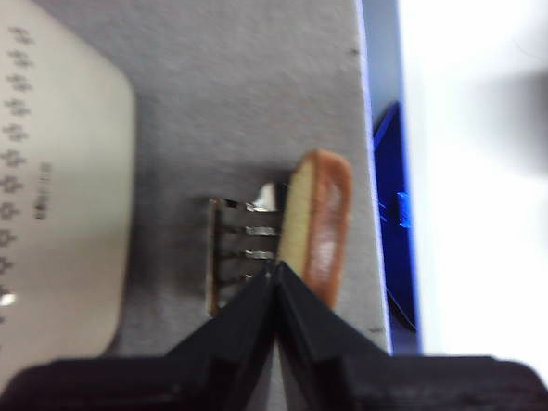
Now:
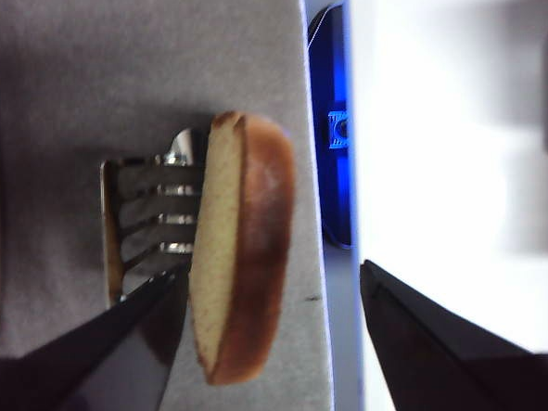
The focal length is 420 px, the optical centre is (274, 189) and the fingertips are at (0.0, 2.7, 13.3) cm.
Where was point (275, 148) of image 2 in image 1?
[338, 169]
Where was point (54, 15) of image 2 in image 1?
[182, 104]
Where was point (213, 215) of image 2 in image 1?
[293, 220]
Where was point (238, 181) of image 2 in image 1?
[312, 192]
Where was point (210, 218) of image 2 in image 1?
[290, 222]
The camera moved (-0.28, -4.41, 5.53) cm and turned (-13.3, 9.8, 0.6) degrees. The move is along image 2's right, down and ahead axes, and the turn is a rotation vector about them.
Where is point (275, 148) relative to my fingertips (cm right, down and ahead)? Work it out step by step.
Match in image 1: (338, 169)
Lens distortion: small
Without the rotation = (338, 169) rotated by (13.3, -9.8, -0.6) degrees = (266, 69)
Disparity in y = 69 - 148 = -79 px
Pixels from centre = 69 - 189 = -120 px
Depth = (focal length * move down - pixels from centre * move ahead) / disparity = (420 * (-4.41) - (-120) * 5.53) / (-79) = (-1852.2 - (-663.6)) / (-79) = -1188.6 / (-79) = 15.0 cm
Right of the camera = (x - centre x) * depth / focal length = (275 - 274) * 15.0 / 420 = 0.0 cm
Down from the camera = (y - centre y) * depth / focal length = (148 - 189) * 15.0 / 420 = -1.5 cm
From the fingertips = (right, down, depth) - fingertips = (0.0, -1.5, 15.0) - (0.0, 2.7, 13.3) = (0.0, -4.2, 1.7) cm
Between the fingers? no
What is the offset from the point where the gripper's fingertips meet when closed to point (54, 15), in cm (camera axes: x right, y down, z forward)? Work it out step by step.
Match in image 1: (182, 104)
Lens distortion: small
Without the rotation = (182, 104) rotated by (13.3, -9.8, -0.6) degrees = (90, -12)
Disparity in x = 90 - 54 = 36 px
Pixels from centre = 90 - 274 = -184 px
Depth = (focal length * move right - pixels from centre * move ahead) / disparity = (420 * (-0.28) - (-184) * 5.53) / 36 = (-117.6 - (-1017.52)) / 36 = 899.92 / 36 = 25.0 cm
Right of the camera = (x - centre x) * depth / focal length = (54 - 274) * 25.0 / 420 = -13.1 cm
Down from the camera = (y - centre y) * depth / focal length = (15 - 189) * 25.0 / 420 = -10.4 cm
From the fingertips = (right, down, depth) - fingertips = (-13.1, -10.4, 25.0) - (0.0, 2.7, 13.3) = (-13.1, -13.1, 11.7) cm
Between the fingers? no
